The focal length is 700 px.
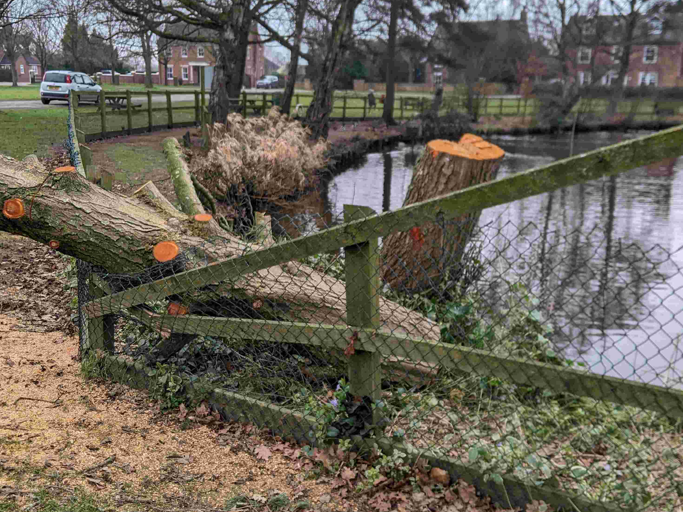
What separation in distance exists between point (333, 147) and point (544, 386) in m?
20.2

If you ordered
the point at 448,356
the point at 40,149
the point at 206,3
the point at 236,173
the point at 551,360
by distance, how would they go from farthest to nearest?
the point at 206,3 > the point at 40,149 > the point at 236,173 > the point at 551,360 > the point at 448,356

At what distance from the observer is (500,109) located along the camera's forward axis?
42.0 m

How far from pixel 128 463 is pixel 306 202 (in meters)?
9.34

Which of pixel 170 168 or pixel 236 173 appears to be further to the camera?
pixel 236 173

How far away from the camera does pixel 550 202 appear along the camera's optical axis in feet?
55.6

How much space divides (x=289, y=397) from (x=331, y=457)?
63 cm

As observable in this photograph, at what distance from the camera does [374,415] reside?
3.65 metres

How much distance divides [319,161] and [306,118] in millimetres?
8699

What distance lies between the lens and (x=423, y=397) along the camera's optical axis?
4375 mm

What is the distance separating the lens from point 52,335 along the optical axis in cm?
574

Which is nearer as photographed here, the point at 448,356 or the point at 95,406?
the point at 448,356

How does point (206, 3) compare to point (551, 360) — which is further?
point (206, 3)

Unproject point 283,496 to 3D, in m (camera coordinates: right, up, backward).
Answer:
(-0.29, -1.18, -3.42)

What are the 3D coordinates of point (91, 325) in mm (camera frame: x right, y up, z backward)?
(-1740, -484, -4936)

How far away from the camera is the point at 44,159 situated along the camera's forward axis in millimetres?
14097

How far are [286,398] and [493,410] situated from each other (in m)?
1.48

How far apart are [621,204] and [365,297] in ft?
50.6

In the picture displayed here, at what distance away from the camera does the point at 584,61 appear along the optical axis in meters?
49.3

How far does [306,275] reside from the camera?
472cm

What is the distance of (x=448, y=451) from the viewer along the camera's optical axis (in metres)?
3.69

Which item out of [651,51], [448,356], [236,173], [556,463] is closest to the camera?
[448,356]

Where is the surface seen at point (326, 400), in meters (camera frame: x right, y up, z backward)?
(-0.09, -0.87, -4.19)
